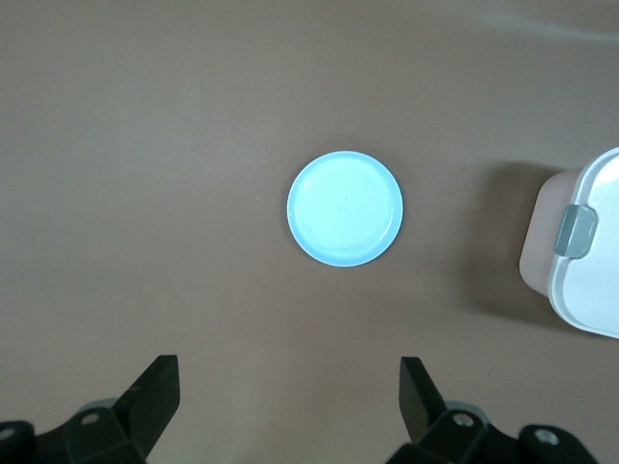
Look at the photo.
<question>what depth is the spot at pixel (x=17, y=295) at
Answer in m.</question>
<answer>0.666</answer>
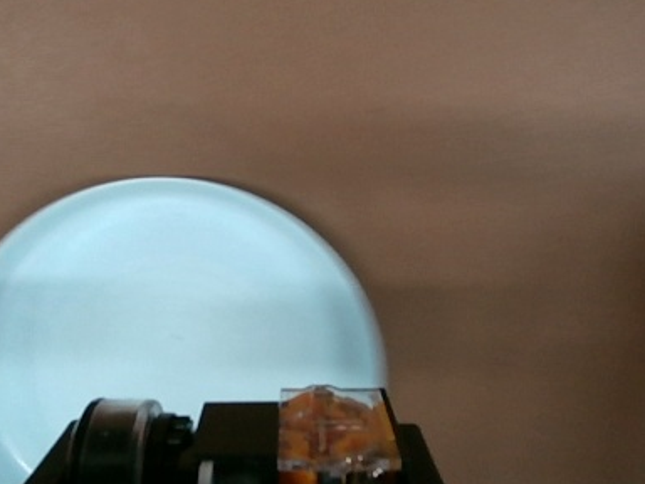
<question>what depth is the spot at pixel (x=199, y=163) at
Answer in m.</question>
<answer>0.281</answer>
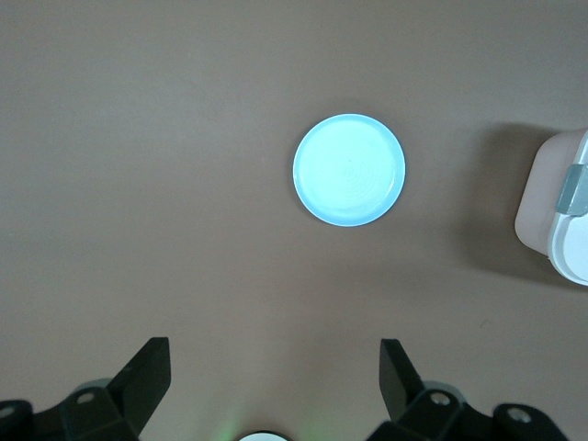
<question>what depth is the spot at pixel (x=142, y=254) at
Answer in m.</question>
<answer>0.651</answer>
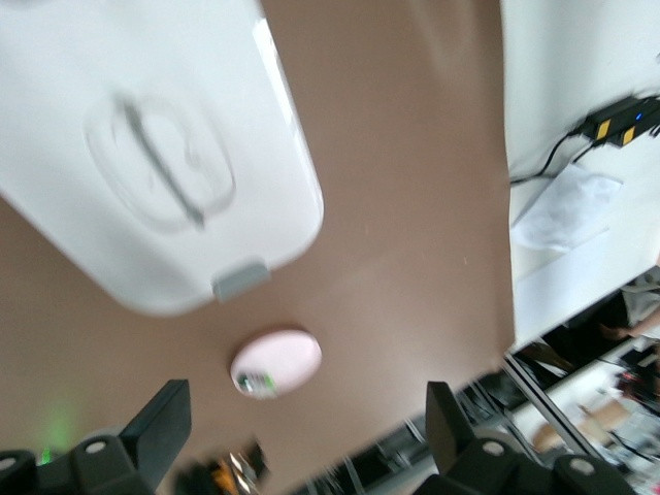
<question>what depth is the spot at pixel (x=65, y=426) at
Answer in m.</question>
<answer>0.690</answer>
